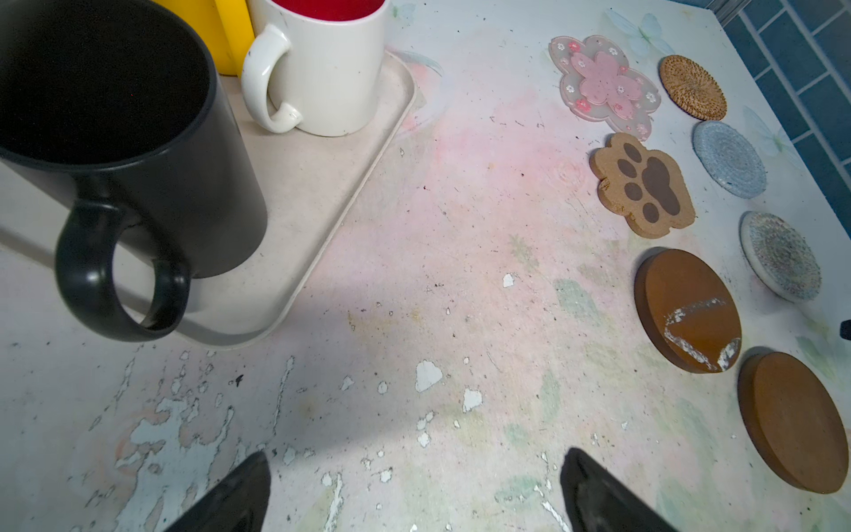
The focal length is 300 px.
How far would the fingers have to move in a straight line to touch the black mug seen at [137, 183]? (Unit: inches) 5.1
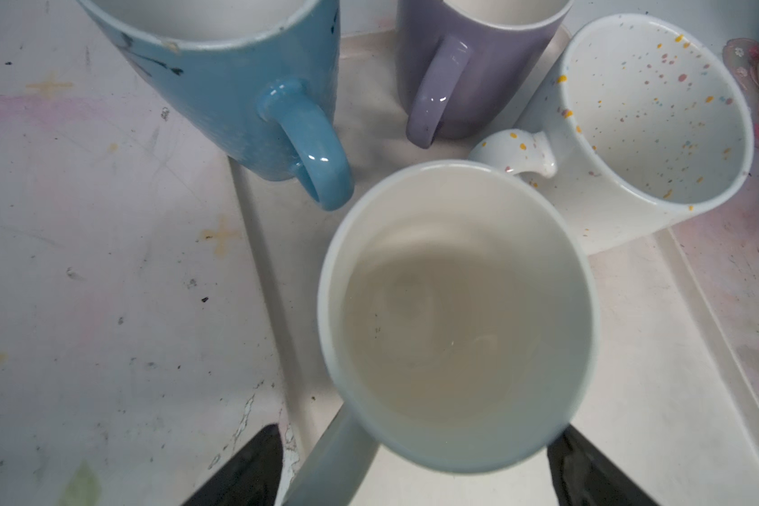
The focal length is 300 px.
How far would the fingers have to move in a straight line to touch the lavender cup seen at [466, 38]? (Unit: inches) 5.9
